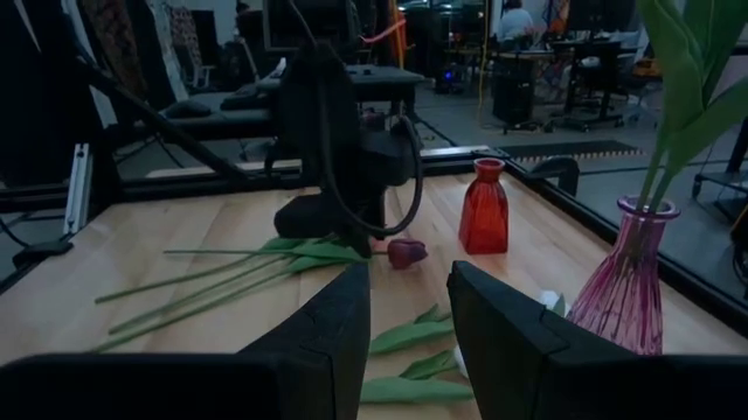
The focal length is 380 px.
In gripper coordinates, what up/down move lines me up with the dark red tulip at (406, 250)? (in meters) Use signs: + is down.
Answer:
0.14
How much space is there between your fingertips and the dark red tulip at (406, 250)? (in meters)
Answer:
0.33
